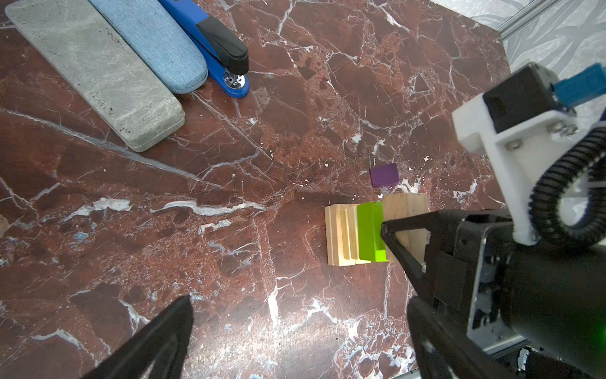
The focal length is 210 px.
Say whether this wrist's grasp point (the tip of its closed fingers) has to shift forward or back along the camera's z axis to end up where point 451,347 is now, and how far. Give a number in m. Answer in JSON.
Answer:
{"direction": "back", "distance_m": 0.027}

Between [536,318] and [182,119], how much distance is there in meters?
0.33

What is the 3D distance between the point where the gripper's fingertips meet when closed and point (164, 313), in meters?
0.05

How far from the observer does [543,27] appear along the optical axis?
1.933 ft

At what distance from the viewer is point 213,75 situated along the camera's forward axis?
28.7 cm

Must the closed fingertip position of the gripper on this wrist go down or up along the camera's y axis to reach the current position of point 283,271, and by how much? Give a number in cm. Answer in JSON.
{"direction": "down", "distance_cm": 4.8}

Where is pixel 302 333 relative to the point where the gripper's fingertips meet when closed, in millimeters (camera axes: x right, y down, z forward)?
(2, 120, 174)

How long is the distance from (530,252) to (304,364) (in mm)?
255

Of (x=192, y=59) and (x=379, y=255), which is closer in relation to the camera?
(x=379, y=255)

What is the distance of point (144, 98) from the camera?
226mm

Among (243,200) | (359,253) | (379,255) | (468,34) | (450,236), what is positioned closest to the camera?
(450,236)

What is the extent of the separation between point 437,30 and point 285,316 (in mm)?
668

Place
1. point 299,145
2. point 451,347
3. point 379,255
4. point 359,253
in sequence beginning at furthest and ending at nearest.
point 299,145, point 359,253, point 379,255, point 451,347

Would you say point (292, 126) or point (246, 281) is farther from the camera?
point (292, 126)

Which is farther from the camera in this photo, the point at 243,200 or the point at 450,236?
the point at 243,200

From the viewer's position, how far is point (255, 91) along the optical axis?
1.021 ft

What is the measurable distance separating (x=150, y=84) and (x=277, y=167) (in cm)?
16.7

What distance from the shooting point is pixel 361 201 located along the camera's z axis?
33.9 centimetres

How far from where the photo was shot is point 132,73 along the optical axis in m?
0.23

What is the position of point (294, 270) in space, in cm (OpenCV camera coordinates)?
(-1.0, 10.0, 27.9)

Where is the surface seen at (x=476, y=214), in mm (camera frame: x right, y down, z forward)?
(111, 15, 135)

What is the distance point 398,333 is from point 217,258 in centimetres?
28.0

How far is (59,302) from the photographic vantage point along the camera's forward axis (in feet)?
0.65

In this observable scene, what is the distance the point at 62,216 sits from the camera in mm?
210

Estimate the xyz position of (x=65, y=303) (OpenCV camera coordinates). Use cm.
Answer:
(-22.2, 10.1, 19.9)

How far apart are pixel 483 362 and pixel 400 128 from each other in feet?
1.31

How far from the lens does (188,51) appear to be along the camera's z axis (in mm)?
253
